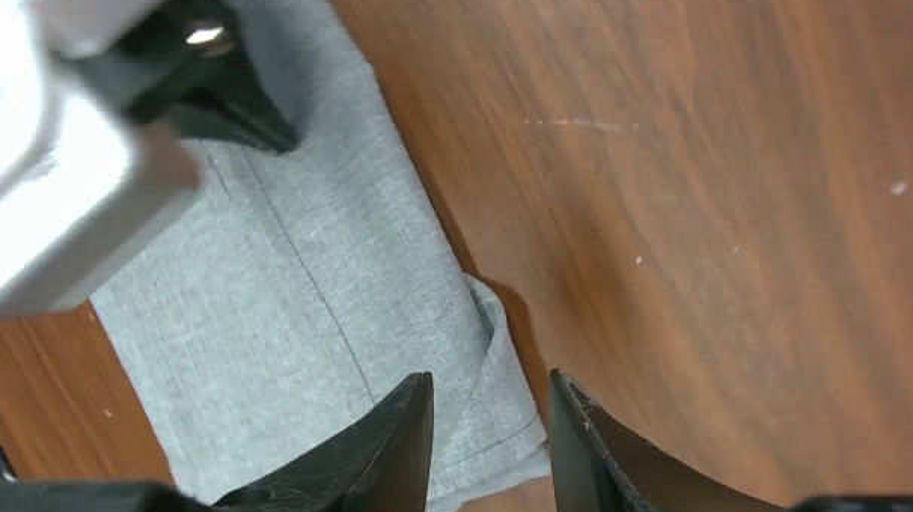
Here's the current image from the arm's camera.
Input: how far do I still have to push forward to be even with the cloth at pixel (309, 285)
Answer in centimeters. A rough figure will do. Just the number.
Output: 9
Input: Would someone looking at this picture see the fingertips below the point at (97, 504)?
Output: no
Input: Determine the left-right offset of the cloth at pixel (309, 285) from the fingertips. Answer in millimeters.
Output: left: 78
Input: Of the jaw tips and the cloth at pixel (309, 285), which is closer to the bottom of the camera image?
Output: the jaw tips
